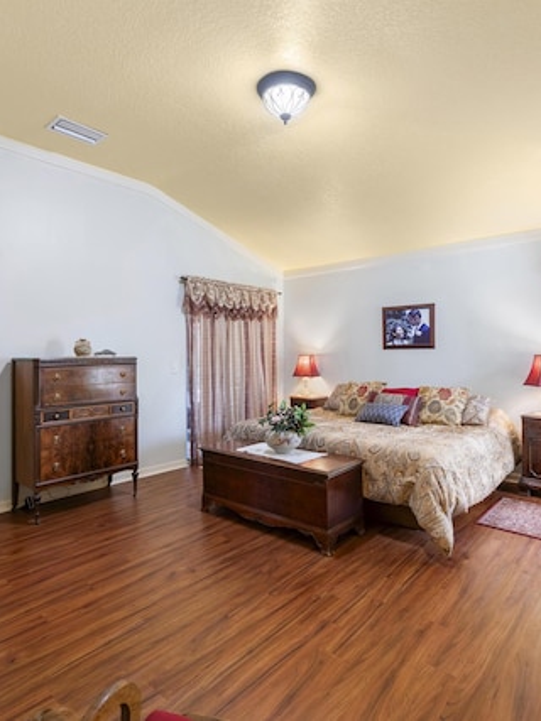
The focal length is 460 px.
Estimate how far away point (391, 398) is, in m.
4.680
